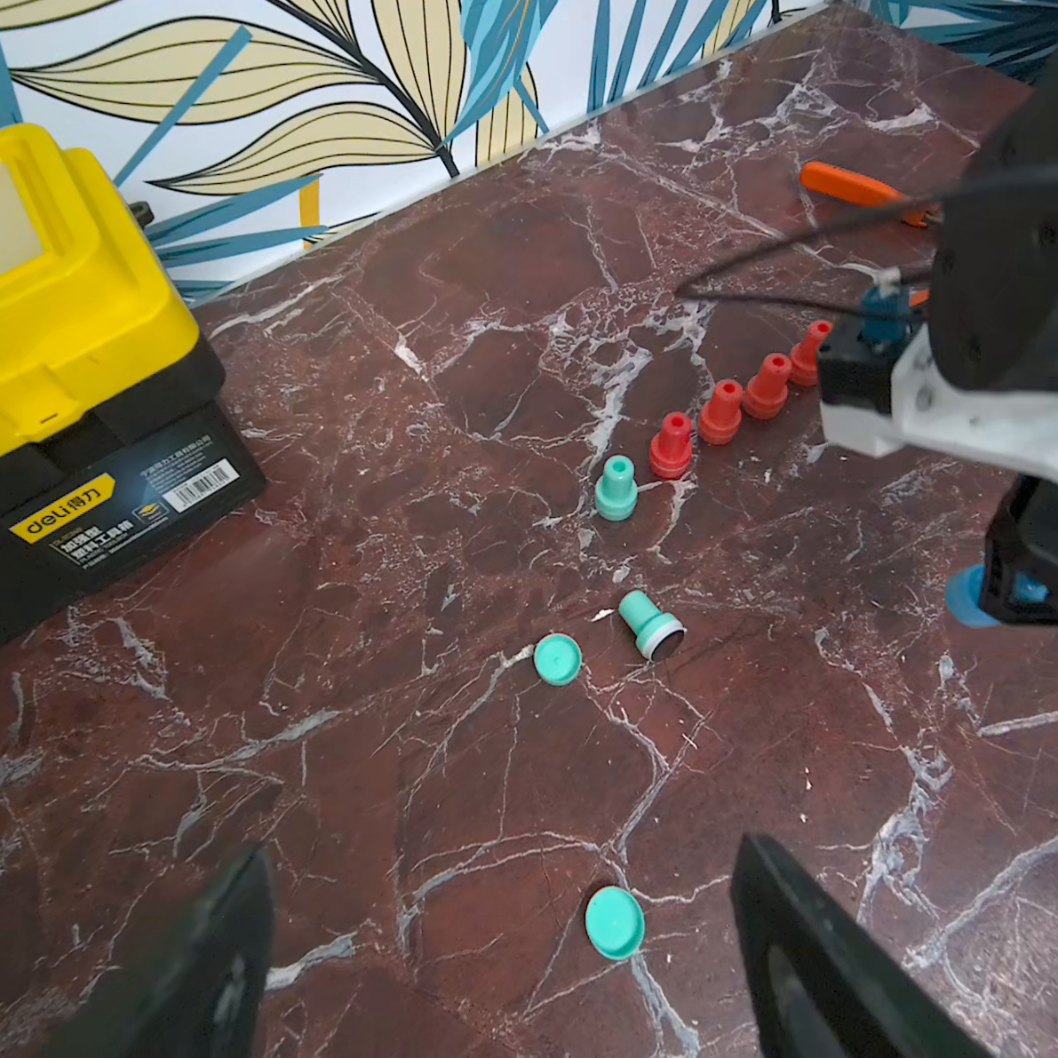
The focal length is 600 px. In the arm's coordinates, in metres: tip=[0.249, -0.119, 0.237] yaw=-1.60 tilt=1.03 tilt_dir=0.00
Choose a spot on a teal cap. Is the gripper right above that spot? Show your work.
Teal cap: pixel (612, 924)
Spot straight below the gripper: (529, 905)
Error right in the image: about 0.038 m
Error up in the image: about -0.008 m
Image right, in the arm's axes = (cos(yaw), sin(yaw)) = (cos(-1.60), sin(-1.60)) = (-0.029, -1.000)
Image up, in the arm's axes = (-sin(yaw), cos(yaw)) = (1.000, -0.029)
Move = error right * image right + error up * image up = 0.038 * (-0.029, -1.000) + (-0.008) * (1.000, -0.029) = (-0.009, -0.038) m
Goal = tip + move = (0.249, -0.119) + (-0.009, -0.038) = (0.240, -0.157) m
Length of the move = sqrt((-0.009)^2 + (-0.038)^2) = 0.039 m
Lined up (within 0.02 m)? 0.039 >= 0.02, so no
